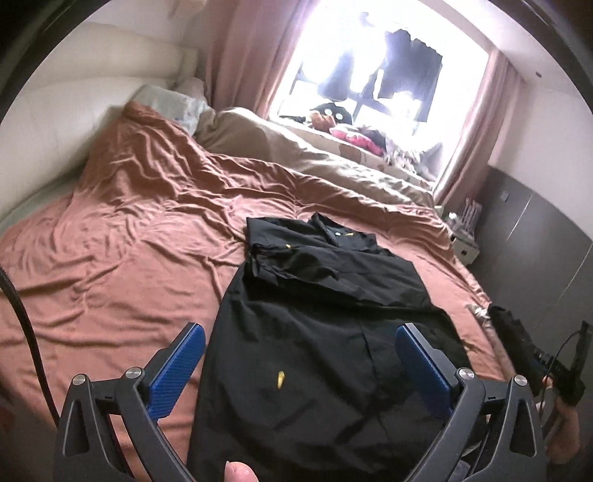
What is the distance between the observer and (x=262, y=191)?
0.803 metres

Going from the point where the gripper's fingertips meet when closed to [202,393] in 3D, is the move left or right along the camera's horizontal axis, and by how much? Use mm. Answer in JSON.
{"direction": "left", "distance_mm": 118}

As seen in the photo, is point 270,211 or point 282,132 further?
point 282,132

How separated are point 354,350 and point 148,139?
35.01 inches

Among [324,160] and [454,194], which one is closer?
[324,160]

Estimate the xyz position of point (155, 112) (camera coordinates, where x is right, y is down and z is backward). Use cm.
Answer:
(-60.4, -61.4, -69.3)

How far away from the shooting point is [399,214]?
92.8cm

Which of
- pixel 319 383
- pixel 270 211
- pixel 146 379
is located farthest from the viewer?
pixel 270 211

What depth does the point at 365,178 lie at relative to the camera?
1.110m

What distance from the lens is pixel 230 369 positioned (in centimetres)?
27.1

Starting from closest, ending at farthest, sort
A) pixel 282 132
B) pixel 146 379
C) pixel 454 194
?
pixel 146 379
pixel 282 132
pixel 454 194

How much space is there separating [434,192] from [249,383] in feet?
6.504

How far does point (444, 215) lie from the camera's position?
160.1 centimetres

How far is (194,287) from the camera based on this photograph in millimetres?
385

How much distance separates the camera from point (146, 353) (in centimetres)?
25.0

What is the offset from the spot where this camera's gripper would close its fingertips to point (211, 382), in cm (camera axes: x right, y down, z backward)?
(-10.9, 12.6, -11.6)

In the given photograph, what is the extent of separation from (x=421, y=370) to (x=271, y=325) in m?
0.307

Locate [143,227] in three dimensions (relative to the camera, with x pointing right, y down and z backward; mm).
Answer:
(-377, -72, -466)

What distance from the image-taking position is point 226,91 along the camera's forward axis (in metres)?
1.201

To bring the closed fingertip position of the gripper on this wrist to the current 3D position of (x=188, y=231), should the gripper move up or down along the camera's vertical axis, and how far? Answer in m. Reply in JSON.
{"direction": "up", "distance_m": 0.094}

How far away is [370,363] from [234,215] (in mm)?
520

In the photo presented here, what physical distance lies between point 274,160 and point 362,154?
88.3cm

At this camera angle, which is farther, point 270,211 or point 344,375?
point 270,211

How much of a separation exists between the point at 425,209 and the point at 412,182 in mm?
780

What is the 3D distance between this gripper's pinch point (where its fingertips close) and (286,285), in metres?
0.310

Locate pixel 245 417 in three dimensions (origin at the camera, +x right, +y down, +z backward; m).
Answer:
(-0.061, 0.193, -0.219)

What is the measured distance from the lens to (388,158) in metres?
1.609
